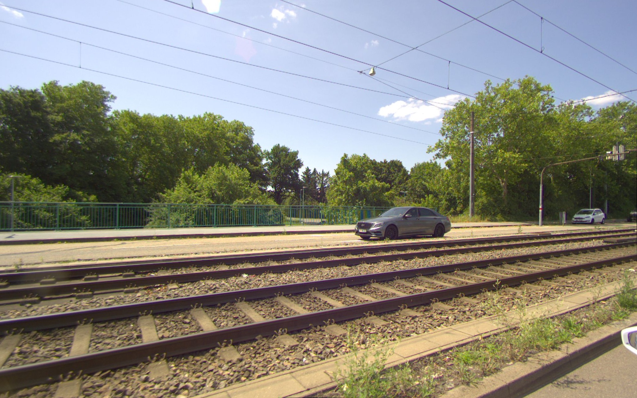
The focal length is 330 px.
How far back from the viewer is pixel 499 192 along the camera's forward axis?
3767cm

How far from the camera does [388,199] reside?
28.2 meters

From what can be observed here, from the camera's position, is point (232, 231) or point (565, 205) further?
point (565, 205)

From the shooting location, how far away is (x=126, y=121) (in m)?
52.2

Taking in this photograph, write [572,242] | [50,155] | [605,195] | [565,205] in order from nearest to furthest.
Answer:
[572,242] → [50,155] → [565,205] → [605,195]

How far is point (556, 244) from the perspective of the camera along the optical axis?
12599mm

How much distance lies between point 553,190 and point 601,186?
18.6 metres

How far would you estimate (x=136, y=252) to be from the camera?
815cm

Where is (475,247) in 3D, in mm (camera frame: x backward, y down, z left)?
(-11155, 1506, -5265)

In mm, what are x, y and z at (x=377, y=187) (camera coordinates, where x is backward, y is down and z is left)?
(-29346, -1166, -5068)

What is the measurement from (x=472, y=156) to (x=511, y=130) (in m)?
4.88

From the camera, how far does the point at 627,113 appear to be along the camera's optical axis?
5401cm

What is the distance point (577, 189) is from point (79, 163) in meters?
72.7

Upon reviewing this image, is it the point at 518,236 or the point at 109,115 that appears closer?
the point at 518,236

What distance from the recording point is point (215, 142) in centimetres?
6840

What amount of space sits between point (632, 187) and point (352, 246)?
72.9 meters

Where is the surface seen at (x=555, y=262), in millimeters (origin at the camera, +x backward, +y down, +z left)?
(-8799, 1571, -6317)

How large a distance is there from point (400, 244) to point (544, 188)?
38816mm

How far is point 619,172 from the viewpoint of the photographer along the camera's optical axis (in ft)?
176

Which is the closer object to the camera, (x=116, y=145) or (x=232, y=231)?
(x=232, y=231)

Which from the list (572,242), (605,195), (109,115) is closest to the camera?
(572,242)

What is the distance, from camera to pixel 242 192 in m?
45.8

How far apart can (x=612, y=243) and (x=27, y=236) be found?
22739 mm
